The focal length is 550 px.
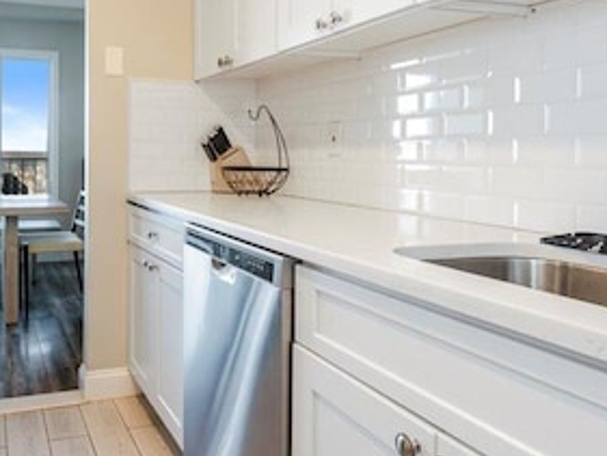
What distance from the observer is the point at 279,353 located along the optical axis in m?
1.31

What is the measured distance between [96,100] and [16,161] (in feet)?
12.0

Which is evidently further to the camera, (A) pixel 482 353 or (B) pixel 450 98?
(B) pixel 450 98

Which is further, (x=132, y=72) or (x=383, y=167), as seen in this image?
(x=132, y=72)

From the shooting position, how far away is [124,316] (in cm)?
253

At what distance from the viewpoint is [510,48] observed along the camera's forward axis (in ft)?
5.24

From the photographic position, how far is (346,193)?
2.20 metres

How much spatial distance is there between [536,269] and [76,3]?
16.0 ft

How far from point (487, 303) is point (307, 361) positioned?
51 centimetres

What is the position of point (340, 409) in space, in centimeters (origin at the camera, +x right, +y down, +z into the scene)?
(5, 34, 117)

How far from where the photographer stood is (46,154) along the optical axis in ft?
17.7

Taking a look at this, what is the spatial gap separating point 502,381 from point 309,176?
5.30 feet

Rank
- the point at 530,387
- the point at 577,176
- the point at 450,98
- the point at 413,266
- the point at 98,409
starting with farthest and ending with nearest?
1. the point at 98,409
2. the point at 450,98
3. the point at 577,176
4. the point at 413,266
5. the point at 530,387

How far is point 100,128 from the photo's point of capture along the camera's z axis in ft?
7.78

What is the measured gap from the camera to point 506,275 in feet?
4.48

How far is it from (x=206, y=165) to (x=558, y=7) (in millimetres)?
1610

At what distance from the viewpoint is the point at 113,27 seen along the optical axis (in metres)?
2.35

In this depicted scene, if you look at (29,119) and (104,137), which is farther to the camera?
(29,119)

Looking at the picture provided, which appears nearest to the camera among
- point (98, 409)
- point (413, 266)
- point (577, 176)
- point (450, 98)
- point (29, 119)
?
point (413, 266)

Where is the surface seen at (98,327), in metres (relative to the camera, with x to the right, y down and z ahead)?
(-0.96, 0.47, 2.47)

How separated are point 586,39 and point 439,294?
0.88 metres

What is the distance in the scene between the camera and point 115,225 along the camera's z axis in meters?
2.45

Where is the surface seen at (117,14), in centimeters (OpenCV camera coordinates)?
(-86, -100, 235)
